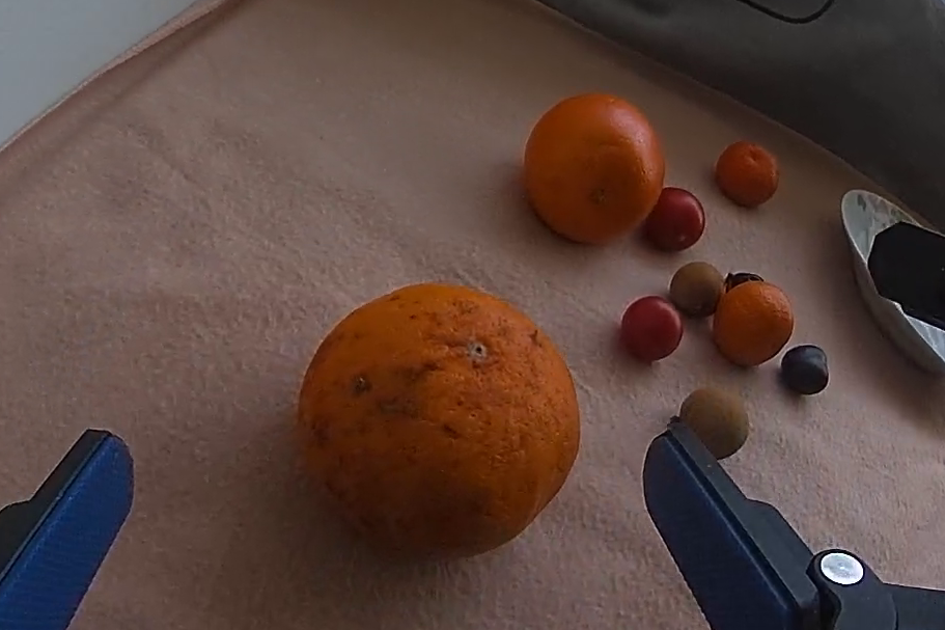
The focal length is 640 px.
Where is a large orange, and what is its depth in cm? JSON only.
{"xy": [439, 413], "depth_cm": 13.4}
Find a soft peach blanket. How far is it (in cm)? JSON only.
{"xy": [144, 268], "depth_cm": 19.7}
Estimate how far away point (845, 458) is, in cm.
22.3
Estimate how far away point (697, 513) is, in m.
0.087
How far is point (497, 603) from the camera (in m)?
0.154
